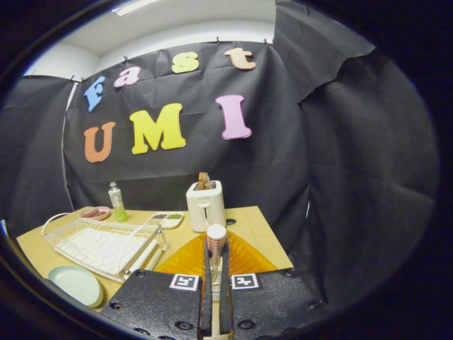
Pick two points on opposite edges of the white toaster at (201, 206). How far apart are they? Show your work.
True size ~ 12.3 cm
Edge pixels: (188, 208), (224, 204)
Apparent size = sqrt((224 - 188)**2 + (208 - 204)**2) = 36 px
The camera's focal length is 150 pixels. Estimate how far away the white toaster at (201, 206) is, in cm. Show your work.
Depth = focal length * true size / apparent size = 150 * 12.3 / 36 = 51.2 cm
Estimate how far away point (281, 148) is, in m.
0.823
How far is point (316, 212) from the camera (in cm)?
73.4
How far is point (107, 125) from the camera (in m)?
0.817
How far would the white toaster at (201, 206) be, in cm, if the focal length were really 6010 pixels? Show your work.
Depth = focal length * true size / apparent size = 6010 * 12.3 / 36 = 2053.4 cm
